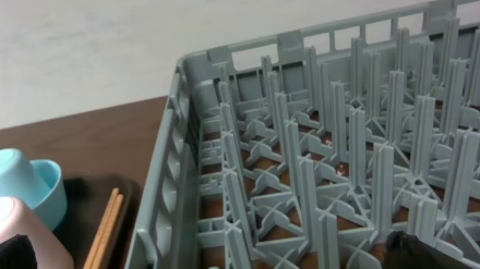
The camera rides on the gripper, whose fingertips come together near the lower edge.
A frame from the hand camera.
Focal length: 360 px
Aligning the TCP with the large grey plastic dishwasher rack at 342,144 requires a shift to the right.
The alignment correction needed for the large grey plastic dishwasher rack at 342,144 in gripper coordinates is 143 mm right and 88 mm down.
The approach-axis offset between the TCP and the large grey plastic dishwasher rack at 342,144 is 259 mm.
